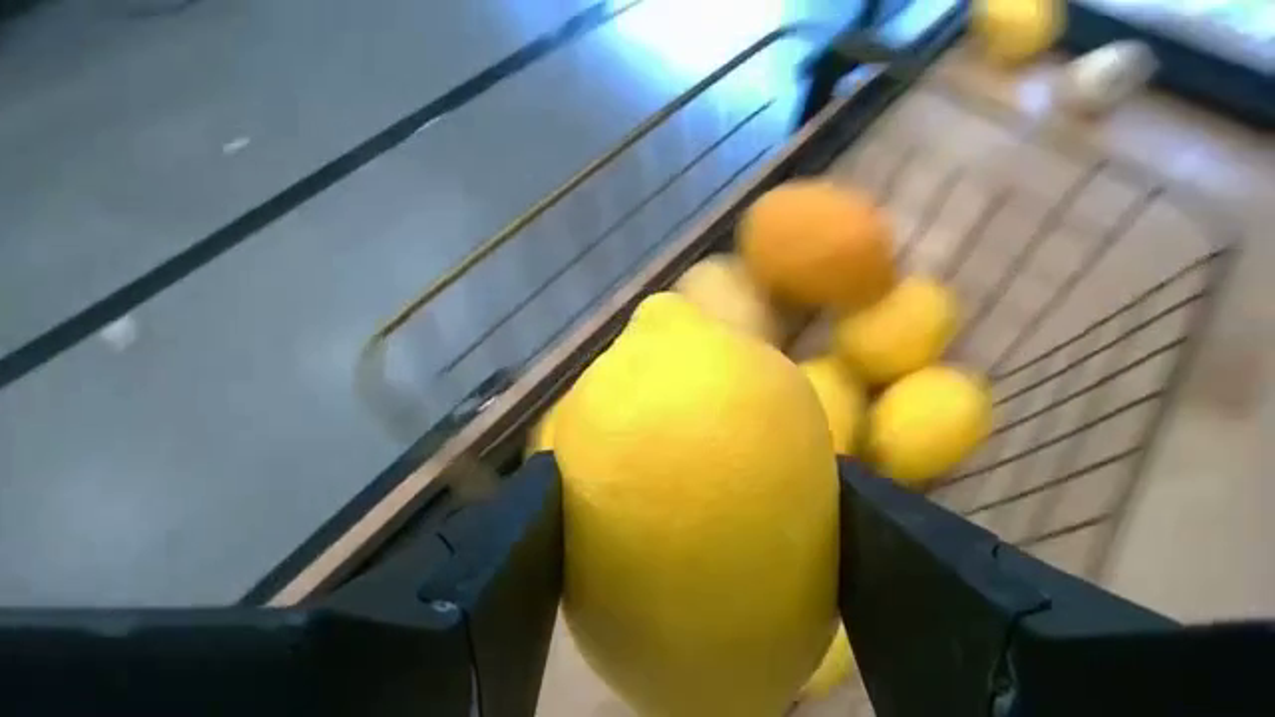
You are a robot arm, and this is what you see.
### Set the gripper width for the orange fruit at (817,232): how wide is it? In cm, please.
about 7.3 cm

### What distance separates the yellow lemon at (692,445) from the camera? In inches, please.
about 3.2 in

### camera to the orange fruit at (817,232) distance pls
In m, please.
about 0.304 m

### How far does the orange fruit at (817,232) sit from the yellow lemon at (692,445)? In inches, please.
about 9.7 in

